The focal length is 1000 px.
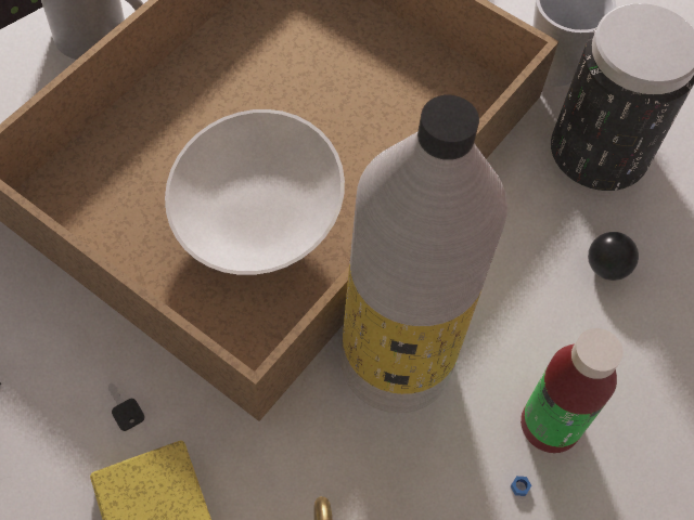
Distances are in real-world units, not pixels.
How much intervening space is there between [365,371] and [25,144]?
34.4 centimetres

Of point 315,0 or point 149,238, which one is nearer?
point 149,238

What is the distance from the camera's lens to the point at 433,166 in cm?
52.3

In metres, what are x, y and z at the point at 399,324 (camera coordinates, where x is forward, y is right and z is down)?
(0.627, 0.033, 0.041)

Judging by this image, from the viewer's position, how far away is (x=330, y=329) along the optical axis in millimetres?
770

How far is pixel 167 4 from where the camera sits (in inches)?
34.23

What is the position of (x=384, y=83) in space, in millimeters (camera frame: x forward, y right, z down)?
(911, 34, -161)

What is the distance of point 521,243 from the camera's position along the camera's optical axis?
33.01 inches

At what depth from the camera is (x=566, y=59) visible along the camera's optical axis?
2.892ft

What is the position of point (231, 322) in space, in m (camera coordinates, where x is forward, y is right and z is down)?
(0.788, -0.092, 0.049)

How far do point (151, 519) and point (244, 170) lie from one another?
290 millimetres

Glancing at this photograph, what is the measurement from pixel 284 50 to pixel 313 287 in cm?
25.0

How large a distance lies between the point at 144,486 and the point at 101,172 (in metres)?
0.288

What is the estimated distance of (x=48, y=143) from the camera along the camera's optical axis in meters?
0.840

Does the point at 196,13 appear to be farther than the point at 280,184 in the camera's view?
Yes

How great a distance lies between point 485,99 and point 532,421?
319 millimetres

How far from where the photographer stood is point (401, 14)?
94.6 cm

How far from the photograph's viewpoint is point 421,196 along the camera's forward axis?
535 mm

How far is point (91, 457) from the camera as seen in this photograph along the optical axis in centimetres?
73.2

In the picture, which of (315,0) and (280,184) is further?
(315,0)

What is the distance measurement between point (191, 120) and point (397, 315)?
0.352 meters
